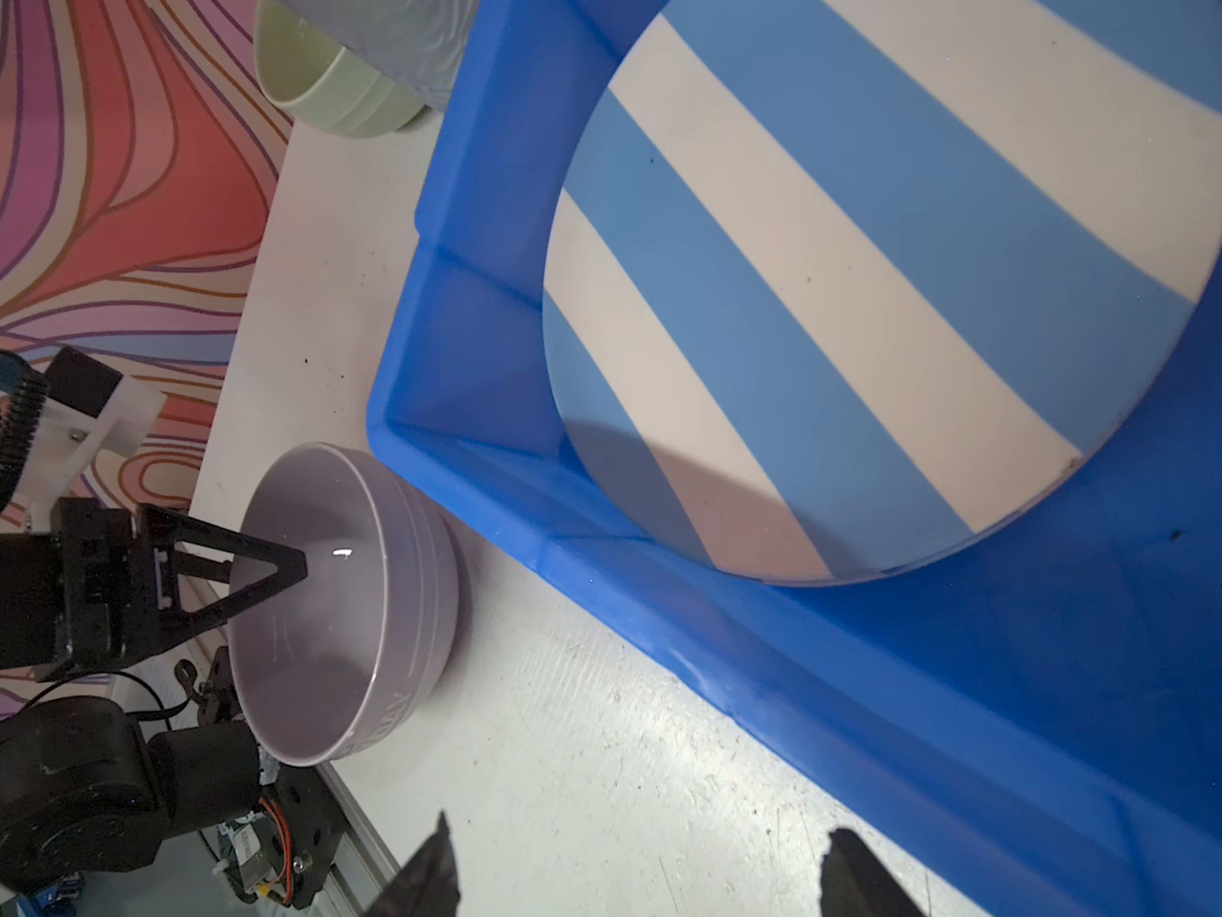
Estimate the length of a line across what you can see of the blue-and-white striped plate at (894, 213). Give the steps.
Real span ~ 19.7 cm
Edges: (545, 292), (1200, 292)
Span in pixels = 1200 - 545 = 655 px
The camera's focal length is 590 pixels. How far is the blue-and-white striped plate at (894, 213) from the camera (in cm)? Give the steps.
Depth = focal length * real span / span in pixels = 590 * 19.7 / 655 = 17.7 cm
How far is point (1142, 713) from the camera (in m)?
0.17
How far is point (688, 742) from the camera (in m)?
0.25
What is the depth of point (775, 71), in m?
0.20
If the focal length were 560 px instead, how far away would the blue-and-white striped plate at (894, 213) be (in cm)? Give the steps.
Depth = focal length * real span / span in pixels = 560 * 19.7 / 655 = 16.8 cm
